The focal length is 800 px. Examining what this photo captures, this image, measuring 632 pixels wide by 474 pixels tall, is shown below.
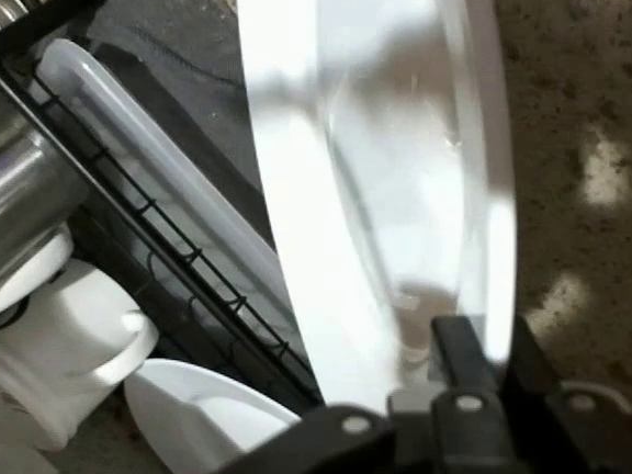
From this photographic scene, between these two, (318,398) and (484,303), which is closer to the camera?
(484,303)

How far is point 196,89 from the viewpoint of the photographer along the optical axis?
1.466ft

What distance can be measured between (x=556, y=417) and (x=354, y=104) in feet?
0.472

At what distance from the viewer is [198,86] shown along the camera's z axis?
17.47 inches

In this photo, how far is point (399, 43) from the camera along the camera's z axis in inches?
8.56

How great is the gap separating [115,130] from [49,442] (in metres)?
0.220

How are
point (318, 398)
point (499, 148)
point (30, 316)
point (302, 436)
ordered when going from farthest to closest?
point (30, 316) → point (318, 398) → point (499, 148) → point (302, 436)

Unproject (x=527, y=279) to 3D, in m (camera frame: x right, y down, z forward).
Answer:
(0.108, 0.022, 0.409)

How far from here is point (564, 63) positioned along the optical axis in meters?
0.321

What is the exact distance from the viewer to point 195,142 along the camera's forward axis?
1.553ft

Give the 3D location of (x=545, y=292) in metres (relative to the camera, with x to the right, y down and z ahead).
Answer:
(0.117, 0.028, 0.407)

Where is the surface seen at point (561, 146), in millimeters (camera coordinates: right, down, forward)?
(105, -39, 346)

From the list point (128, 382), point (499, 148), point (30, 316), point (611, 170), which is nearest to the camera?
point (499, 148)

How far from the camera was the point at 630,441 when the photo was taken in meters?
0.114

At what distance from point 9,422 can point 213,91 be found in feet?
0.915

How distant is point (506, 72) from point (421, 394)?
0.747 ft

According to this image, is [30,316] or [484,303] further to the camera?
[30,316]

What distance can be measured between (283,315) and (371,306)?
0.701 ft

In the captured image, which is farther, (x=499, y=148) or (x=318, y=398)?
(x=318, y=398)

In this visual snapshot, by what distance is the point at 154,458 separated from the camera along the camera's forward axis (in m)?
0.655

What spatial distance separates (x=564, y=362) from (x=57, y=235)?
0.302 meters

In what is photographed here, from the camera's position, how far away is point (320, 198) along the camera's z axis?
0.890 ft

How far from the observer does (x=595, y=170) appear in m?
0.345
